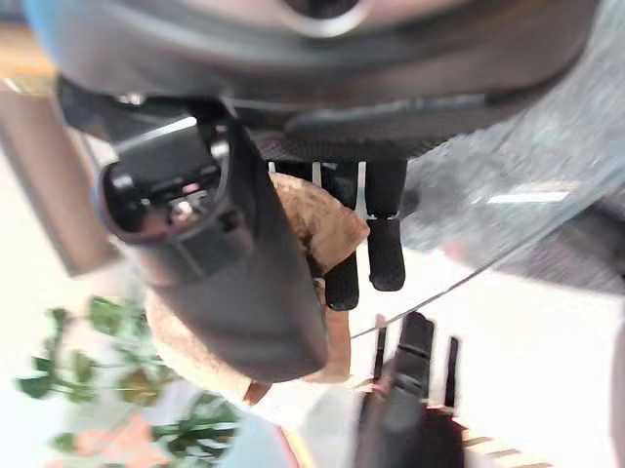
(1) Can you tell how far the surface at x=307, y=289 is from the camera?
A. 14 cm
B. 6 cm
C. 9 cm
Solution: C.
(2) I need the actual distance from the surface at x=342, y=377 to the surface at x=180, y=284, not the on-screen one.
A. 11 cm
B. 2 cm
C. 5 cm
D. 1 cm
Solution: A.
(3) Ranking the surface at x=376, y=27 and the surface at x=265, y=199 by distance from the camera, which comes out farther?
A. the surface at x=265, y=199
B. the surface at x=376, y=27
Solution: A.
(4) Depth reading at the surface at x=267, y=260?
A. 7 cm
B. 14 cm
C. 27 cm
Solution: A.
